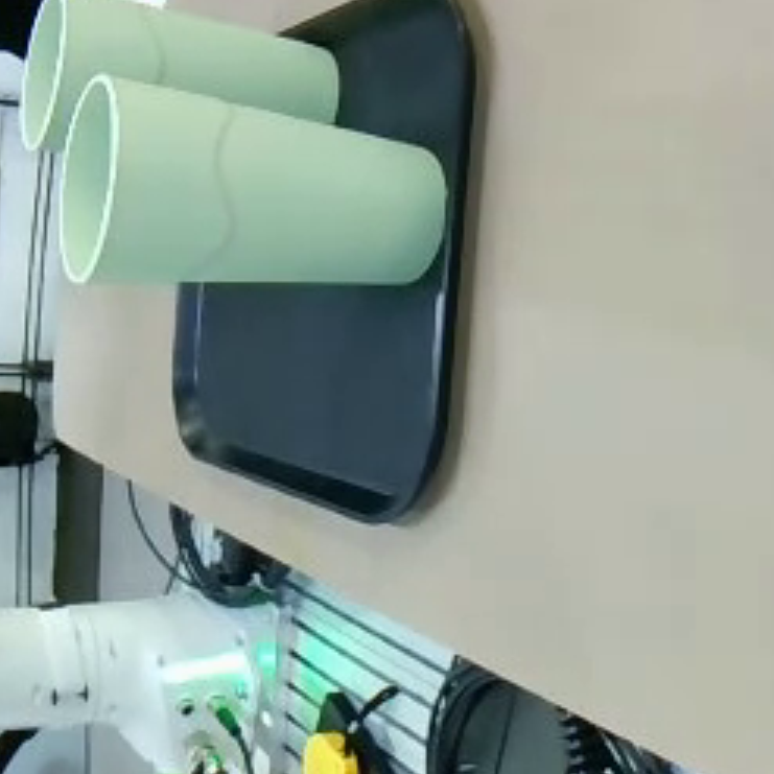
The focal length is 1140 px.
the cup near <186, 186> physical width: 0.073 m
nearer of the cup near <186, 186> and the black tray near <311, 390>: the cup
